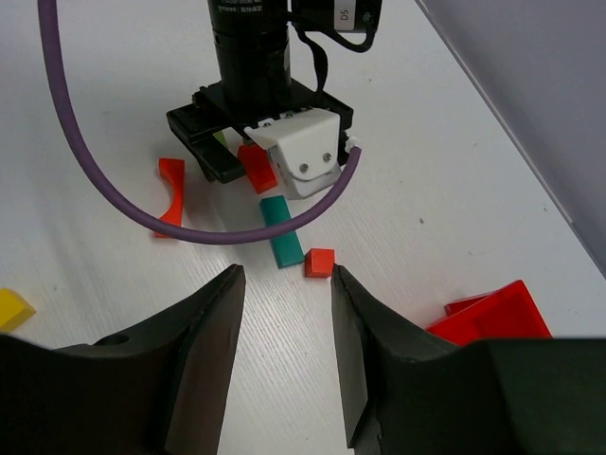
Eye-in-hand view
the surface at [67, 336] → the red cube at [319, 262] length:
23.4 cm
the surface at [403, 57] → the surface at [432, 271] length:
31.9 cm
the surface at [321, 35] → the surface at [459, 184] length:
27.7 cm
